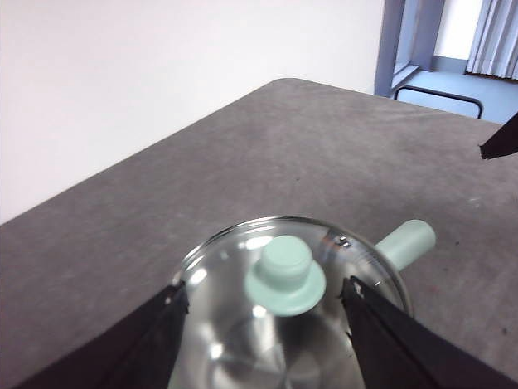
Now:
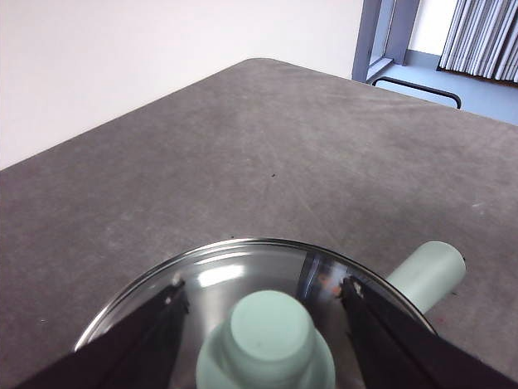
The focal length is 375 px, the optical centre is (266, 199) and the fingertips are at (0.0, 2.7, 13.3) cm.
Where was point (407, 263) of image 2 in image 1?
[390, 235]
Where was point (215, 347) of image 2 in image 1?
[256, 268]
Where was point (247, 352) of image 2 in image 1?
[274, 263]
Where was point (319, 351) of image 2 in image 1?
[315, 268]
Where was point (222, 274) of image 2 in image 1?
[259, 241]
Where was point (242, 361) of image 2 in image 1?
[271, 269]
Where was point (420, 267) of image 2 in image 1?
[398, 237]
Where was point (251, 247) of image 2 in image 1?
[278, 223]
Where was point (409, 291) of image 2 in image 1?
[389, 254]
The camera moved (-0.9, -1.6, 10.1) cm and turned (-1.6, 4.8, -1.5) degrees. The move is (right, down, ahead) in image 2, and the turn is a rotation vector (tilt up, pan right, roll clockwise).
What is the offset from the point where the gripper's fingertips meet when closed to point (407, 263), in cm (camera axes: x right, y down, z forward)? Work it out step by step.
In image 1: (390, 235)
Lens distortion: small
With the camera's turn undone = (390, 235) rotated by (1.6, -4.8, 1.5) degrees = (355, 226)
Parallax in x = 355 - 407 = -52 px
Pixels from centre = 355 - 266 = 89 px
Depth = (focal length * move right - pixels from centre * move ahead) / parallax = (375 * (-0.9) - 89 * 10.1) / (-52) = (-337.5 - 898.9) / (-52) = -1236.4 / (-52) = 23.8 cm
Right of the camera = (x - centre x) * depth / focal length = (407 - 266) * 23.8 / 375 = 8.9 cm
Down from the camera = (y - centre y) * depth / focal length = (263 - 199) * 23.8 / 375 = 4.1 cm
From the fingertips = (right, down, depth) - fingertips = (8.9, 4.1, 23.8) - (0.0, 2.7, 13.3) = (8.9, 1.4, 10.5) cm
Would closing now pinch that exact spot? no
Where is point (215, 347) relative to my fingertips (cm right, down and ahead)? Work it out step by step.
In image 1: (256, 268)
Lens distortion: small
With the camera's turn undone = (256, 268) rotated by (1.6, -4.8, 1.5) degrees = (223, 257)
Parallax in y = 257 - 347 = -90 px
Pixels from centre = 257 - 199 = 58 px
Depth = (focal length * move down - pixels from centre * move ahead) / parallax = (375 * (-1.6) - 58 * 10.1) / (-90) = (-600 - 585.8) / (-90) = -1185.8 / (-90) = 13.2 cm
Right of the camera = (x - centre x) * depth / focal length = (215 - 266) * 13.2 / 375 = -1.8 cm
Down from the camera = (y - centre y) * depth / focal length = (347 - 199) * 13.2 / 375 = 5.2 cm
From the fingertips = (right, down, depth) - fingertips = (-1.8, 5.2, 13.2) - (0.0, 2.7, 13.3) = (-1.8, 2.5, -0.1) cm
Would closing now pinch that exact spot? no
